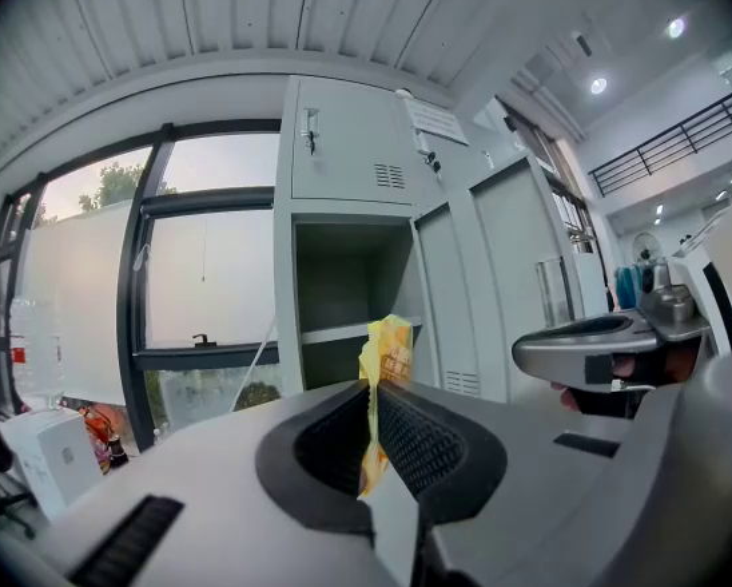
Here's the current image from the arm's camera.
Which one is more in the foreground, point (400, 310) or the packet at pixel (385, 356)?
the packet at pixel (385, 356)
